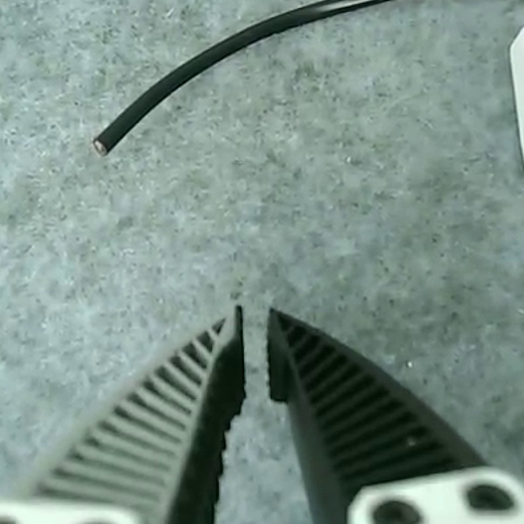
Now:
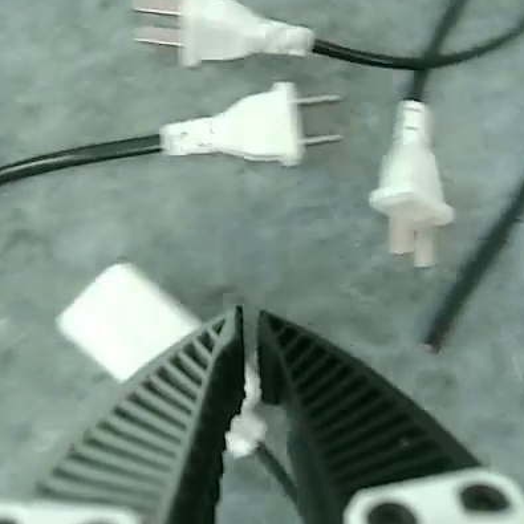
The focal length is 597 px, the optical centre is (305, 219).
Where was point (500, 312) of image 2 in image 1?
out of view
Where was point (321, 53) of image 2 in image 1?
out of view
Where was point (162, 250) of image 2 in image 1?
[437, 82]
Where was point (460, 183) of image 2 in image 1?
out of view
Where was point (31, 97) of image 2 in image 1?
out of view
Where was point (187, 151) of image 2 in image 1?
out of view
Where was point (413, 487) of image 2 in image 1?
on the gripper
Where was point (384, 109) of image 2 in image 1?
out of view
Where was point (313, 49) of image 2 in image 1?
out of view
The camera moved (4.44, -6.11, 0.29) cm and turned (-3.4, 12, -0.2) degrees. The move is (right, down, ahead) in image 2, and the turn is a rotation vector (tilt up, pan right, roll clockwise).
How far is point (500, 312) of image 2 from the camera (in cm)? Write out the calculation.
In image 1: out of view, so can't triangulate
Estimated depth ~ 18.3 cm
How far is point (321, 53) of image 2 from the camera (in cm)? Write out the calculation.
In image 1: out of view, so can't triangulate
Estimated depth ~ 19.7 cm
